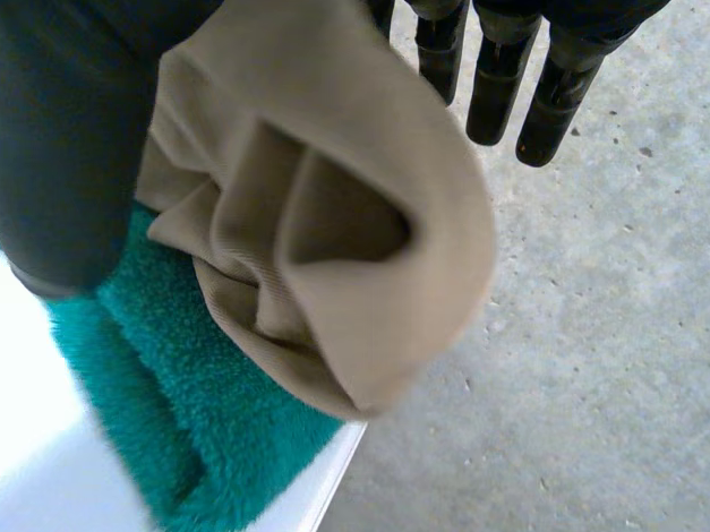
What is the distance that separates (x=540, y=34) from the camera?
0.471 m

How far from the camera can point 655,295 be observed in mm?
499

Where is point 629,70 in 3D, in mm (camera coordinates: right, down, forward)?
(282, -201, 456)

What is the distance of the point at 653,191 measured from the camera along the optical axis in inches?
18.71

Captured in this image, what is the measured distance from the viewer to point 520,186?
51.3cm

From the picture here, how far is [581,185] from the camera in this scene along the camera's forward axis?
49.4 cm

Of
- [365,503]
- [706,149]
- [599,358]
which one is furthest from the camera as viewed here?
[365,503]

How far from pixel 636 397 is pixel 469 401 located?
196mm

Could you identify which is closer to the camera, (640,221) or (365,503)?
(640,221)

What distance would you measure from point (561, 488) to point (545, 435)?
0.080 m

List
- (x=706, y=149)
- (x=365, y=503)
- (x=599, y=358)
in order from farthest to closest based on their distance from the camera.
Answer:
(x=365, y=503)
(x=599, y=358)
(x=706, y=149)

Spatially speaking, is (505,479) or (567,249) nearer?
(567,249)

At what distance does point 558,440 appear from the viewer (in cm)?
57.2

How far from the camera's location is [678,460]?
1.749 feet

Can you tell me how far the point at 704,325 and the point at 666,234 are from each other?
111 mm

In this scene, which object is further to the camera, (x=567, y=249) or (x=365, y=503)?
(x=365, y=503)

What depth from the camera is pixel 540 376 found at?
55.9 cm

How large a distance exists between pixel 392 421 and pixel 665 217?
427mm

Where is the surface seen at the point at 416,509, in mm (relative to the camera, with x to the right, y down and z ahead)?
(91, 365, 666)

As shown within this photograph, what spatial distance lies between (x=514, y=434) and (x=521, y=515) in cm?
12.7

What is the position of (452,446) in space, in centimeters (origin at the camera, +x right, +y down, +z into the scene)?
(13.5, 25.1, 62.0)

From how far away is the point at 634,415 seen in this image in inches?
21.11

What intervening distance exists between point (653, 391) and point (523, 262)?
214mm
